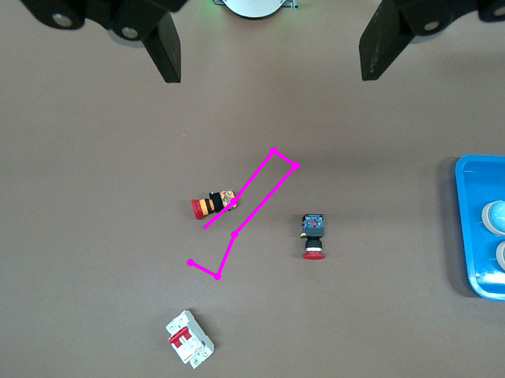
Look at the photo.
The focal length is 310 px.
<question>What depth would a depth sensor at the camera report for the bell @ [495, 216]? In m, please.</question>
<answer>0.546 m</answer>
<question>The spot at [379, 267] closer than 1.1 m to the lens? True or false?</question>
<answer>true</answer>
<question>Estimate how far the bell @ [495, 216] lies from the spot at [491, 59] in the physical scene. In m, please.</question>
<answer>0.364 m</answer>
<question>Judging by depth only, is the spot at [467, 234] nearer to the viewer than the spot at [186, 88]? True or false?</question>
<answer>true</answer>
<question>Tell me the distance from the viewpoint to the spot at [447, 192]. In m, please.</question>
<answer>0.586 m</answer>
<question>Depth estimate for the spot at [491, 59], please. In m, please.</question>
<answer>0.665 m</answer>
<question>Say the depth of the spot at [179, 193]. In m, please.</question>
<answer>0.573 m</answer>
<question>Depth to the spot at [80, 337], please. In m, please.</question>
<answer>0.506 m</answer>
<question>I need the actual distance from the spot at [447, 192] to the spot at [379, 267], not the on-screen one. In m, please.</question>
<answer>0.205 m</answer>
